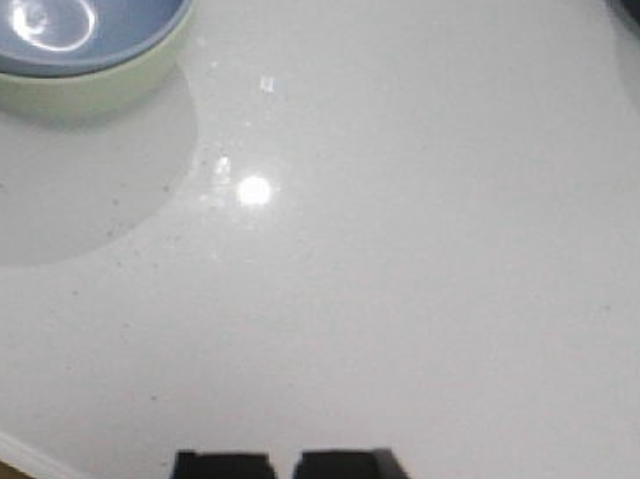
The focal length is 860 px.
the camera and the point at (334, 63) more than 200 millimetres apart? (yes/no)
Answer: Yes
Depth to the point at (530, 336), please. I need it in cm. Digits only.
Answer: 39.7
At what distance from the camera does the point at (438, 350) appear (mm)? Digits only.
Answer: 388
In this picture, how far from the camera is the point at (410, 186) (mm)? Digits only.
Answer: 432
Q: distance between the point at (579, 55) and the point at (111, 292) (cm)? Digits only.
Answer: 28.7
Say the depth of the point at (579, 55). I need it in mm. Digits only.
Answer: 489
